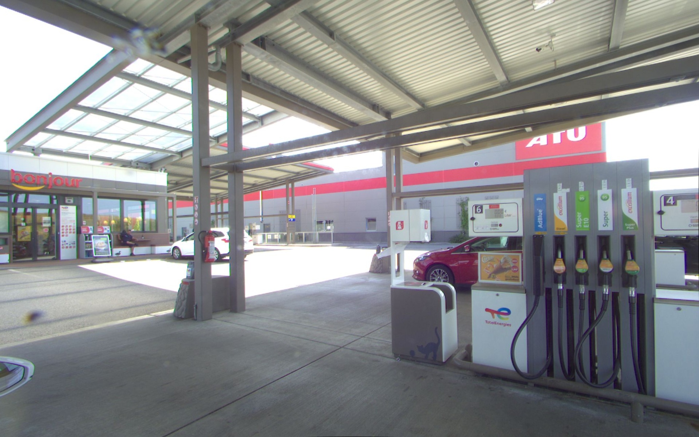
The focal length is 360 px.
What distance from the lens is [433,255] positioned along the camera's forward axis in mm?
8497

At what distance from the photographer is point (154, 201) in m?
21.0

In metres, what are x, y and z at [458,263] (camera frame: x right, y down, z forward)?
(2.47, 0.83, 8.12)

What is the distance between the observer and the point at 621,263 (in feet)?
9.83

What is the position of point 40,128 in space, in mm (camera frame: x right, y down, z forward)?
(-11098, -3359, 12845)

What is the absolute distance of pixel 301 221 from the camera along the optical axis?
131 feet

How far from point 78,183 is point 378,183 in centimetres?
2421

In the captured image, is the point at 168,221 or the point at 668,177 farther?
the point at 168,221

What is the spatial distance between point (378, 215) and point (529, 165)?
13622mm

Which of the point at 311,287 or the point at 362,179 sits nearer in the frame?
the point at 311,287

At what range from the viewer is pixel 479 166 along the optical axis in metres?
29.4

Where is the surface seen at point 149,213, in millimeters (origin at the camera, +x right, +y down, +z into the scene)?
(-14248, -777, 25431)

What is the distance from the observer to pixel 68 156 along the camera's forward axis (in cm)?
1656

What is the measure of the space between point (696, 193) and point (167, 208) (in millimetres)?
21790

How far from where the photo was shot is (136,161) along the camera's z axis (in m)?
18.9

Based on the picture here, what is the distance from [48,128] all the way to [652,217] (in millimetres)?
17682

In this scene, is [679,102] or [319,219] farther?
[319,219]

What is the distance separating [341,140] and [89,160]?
59.2ft

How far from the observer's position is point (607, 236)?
9.95ft

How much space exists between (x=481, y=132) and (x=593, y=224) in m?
1.56

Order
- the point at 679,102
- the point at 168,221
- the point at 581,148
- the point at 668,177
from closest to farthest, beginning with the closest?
the point at 679,102
the point at 668,177
the point at 168,221
the point at 581,148

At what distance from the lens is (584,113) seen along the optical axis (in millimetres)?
3568

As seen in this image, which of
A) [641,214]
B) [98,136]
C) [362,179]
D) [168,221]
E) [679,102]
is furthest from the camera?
[362,179]
